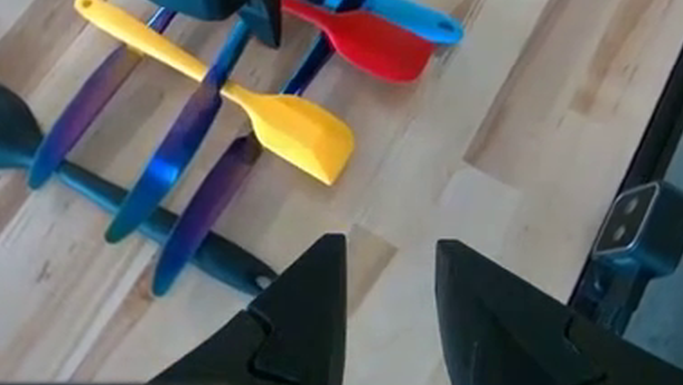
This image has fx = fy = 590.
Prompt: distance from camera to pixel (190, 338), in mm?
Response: 343 mm

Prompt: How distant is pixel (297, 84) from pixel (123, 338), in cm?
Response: 18.5 cm

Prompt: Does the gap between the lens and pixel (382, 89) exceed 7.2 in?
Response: yes

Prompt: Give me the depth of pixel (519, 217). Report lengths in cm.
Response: 36.8 cm

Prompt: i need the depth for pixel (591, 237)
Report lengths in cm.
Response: 36.6 cm

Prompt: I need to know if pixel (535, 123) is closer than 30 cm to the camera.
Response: no

